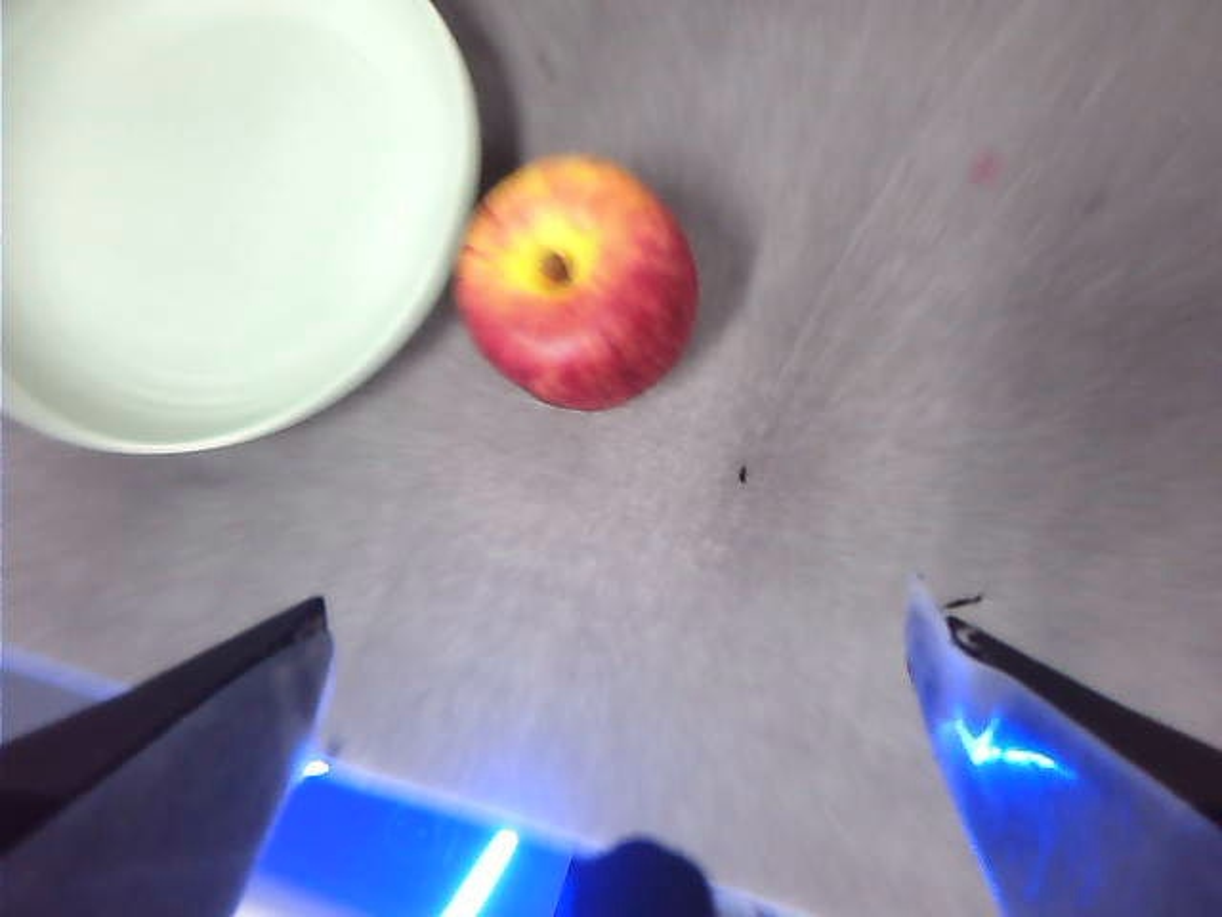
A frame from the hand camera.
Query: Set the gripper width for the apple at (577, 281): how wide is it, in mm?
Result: 72 millimetres.
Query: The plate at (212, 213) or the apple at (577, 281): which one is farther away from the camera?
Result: The plate.
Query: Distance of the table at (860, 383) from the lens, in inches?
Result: 11.3 inches.
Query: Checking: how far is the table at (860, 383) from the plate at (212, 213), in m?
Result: 0.237 metres.
